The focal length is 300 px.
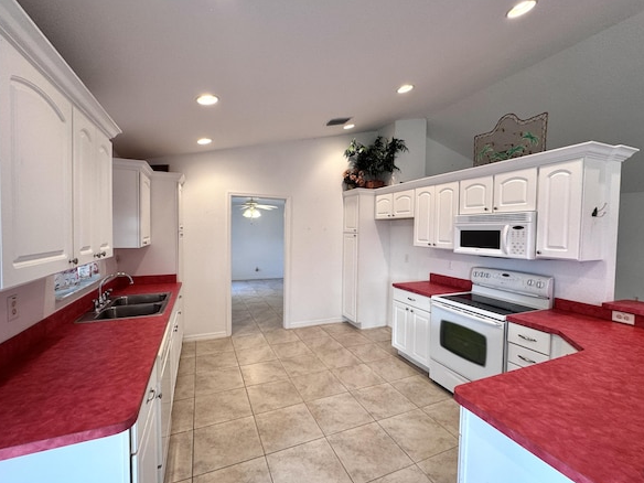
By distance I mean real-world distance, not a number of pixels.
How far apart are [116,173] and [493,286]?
3.62 meters

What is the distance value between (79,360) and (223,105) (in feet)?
6.43

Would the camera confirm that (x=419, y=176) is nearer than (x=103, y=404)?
No

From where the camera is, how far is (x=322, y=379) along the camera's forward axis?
308 cm

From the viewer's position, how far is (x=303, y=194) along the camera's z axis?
4.58 metres

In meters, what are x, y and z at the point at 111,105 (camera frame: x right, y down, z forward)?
(-1.45, -0.94, 2.08)

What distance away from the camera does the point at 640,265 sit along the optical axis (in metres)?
3.75

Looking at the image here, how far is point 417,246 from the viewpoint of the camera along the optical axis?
3.88m

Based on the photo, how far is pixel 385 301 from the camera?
4676 millimetres

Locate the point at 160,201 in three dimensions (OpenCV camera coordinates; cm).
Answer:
(-181, -45, 336)

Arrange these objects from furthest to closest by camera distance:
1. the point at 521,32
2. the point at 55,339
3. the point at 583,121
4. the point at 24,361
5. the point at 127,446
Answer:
the point at 583,121 → the point at 521,32 → the point at 55,339 → the point at 24,361 → the point at 127,446

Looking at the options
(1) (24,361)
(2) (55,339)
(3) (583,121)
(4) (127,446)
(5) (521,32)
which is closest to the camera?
(4) (127,446)

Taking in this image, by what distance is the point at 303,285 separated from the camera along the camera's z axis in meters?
4.65

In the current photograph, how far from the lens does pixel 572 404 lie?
110cm

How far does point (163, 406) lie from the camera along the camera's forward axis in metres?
1.77

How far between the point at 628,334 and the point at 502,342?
708 millimetres

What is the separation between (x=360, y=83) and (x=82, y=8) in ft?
6.25

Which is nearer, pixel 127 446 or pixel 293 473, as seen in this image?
pixel 127 446

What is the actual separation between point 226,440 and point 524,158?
3167 millimetres

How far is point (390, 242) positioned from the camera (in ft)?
15.2

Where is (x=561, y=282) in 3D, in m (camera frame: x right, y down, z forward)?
(1.98, 0.34, 2.49)

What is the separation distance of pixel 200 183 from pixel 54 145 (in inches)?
115

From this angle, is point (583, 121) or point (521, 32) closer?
point (521, 32)
